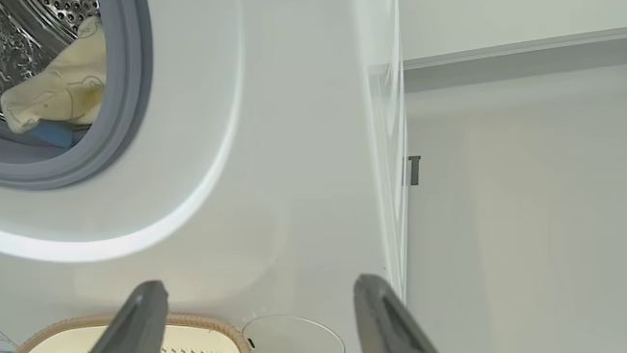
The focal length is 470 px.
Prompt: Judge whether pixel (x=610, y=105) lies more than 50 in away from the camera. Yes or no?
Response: No

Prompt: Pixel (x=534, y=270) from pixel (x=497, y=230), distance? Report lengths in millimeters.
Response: ~80 mm

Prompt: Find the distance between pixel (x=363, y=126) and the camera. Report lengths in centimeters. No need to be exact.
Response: ~31 cm

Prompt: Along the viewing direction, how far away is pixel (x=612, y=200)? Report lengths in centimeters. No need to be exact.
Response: ~68 cm

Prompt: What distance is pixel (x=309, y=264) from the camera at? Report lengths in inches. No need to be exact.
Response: ~16 in

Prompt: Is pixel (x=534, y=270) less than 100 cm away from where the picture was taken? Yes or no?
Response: Yes

